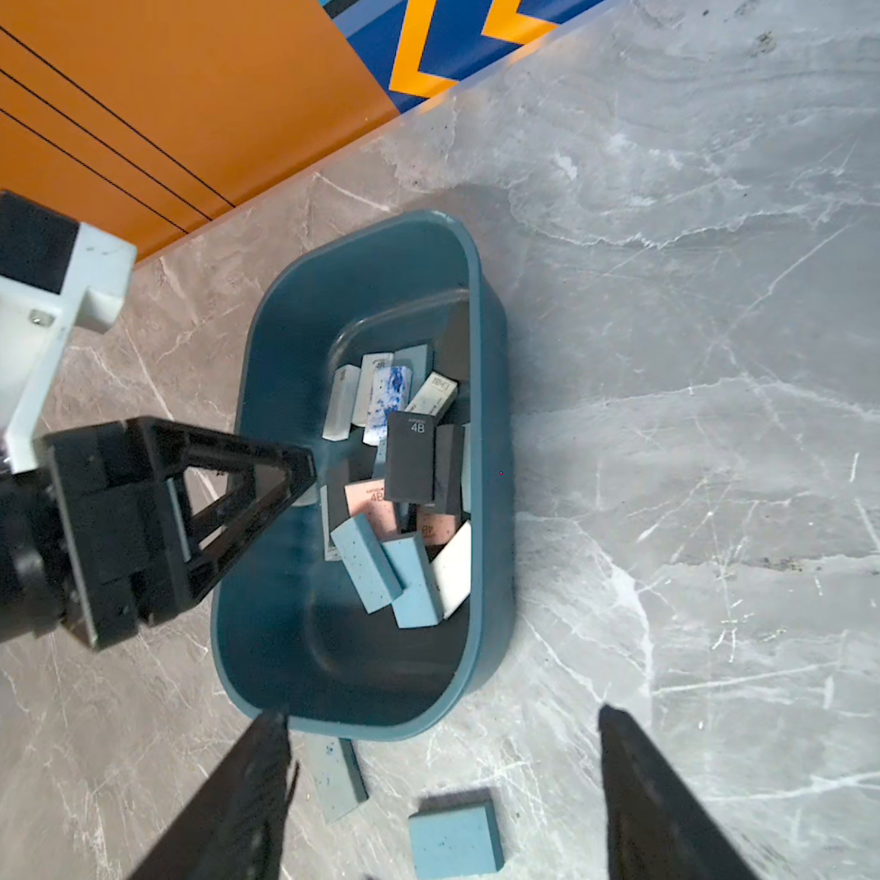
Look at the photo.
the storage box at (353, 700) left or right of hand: Left
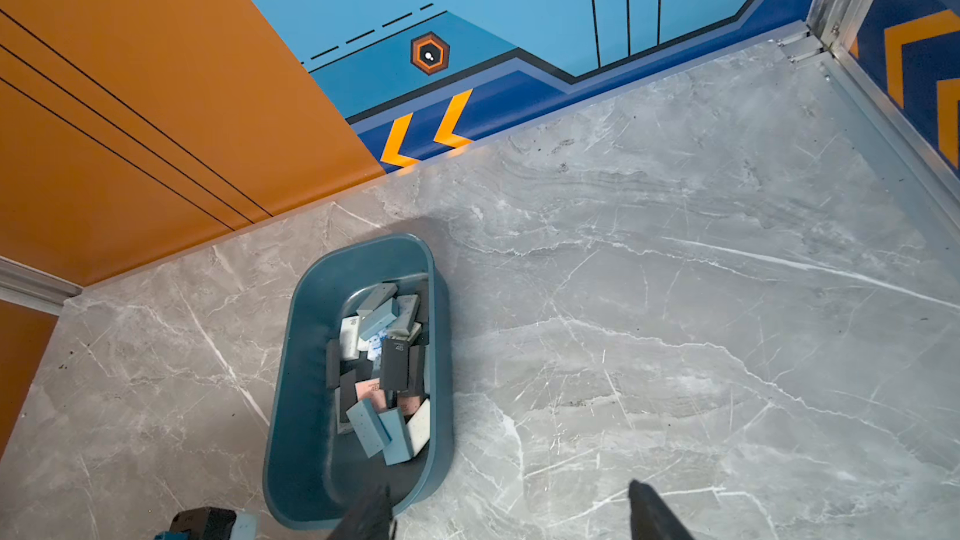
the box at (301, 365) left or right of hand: Left
